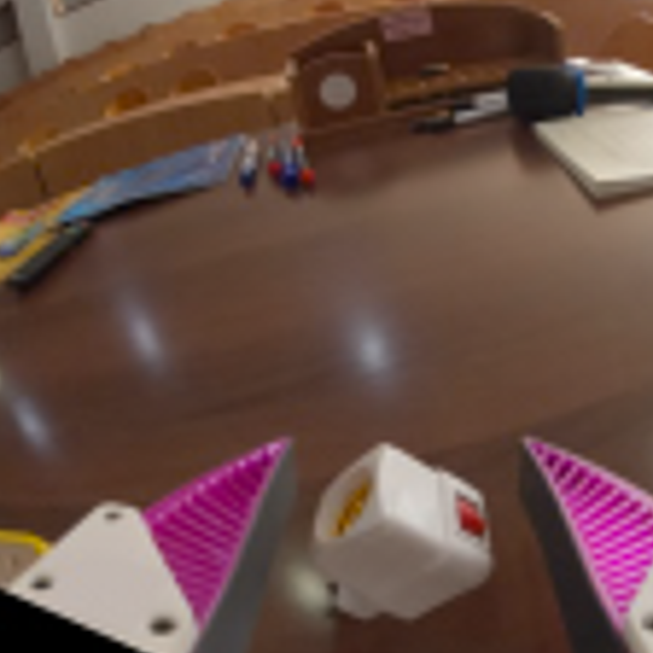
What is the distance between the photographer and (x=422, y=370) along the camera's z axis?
29.0 cm

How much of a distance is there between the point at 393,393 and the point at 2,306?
51.2cm

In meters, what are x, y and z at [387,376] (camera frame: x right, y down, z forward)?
(0.035, 0.029, 0.294)

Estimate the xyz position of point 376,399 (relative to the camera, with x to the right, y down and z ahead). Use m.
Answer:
(0.027, 0.041, 0.284)

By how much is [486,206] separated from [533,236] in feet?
0.219

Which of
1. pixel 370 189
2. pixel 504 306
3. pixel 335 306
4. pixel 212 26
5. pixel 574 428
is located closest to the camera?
pixel 574 428

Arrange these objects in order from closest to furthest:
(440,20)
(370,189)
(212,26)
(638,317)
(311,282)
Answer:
(638,317) < (311,282) < (370,189) < (440,20) < (212,26)

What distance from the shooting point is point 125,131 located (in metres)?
2.291

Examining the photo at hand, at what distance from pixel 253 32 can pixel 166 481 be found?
130.72 inches

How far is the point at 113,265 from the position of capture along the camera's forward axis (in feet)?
1.731

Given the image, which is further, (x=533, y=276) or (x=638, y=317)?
(x=533, y=276)

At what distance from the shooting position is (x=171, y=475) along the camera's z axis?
0.278 m

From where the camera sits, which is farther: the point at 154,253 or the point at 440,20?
the point at 440,20

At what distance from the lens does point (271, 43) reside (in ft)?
9.630

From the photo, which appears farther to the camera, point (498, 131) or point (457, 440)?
point (498, 131)

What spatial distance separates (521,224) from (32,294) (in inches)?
21.06

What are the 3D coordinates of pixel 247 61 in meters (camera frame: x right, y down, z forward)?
(-0.580, -1.724, 3.044)

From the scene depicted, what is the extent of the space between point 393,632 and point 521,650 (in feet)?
0.168

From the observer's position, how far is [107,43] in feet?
18.501

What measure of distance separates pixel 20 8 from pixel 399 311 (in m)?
8.603

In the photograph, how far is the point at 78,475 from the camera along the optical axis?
0.294 m

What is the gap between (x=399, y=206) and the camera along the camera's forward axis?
0.454m

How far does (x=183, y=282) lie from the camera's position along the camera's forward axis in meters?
0.452
